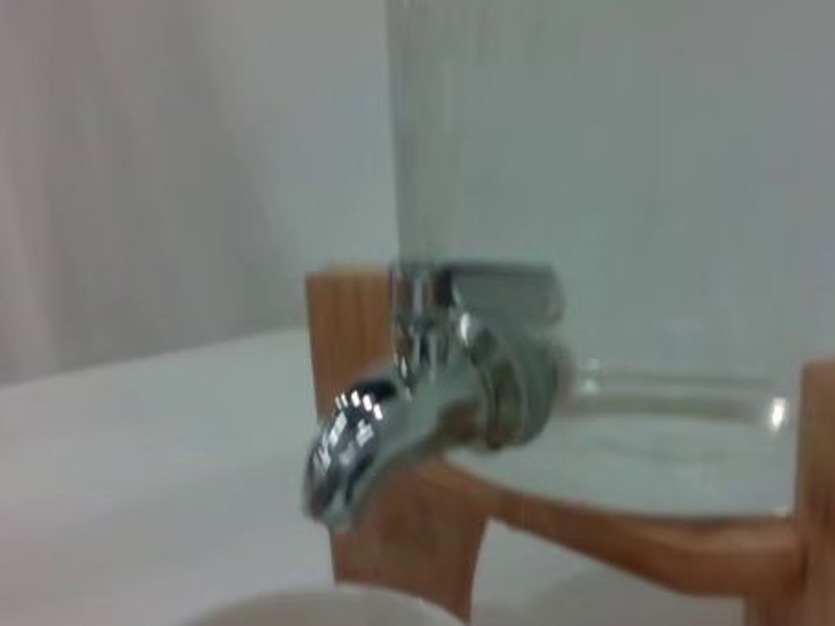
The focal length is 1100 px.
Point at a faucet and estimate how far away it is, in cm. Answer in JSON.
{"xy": [477, 370], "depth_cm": 25.8}
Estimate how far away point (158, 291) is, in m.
1.01
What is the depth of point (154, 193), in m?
0.97
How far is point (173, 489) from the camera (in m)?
0.54
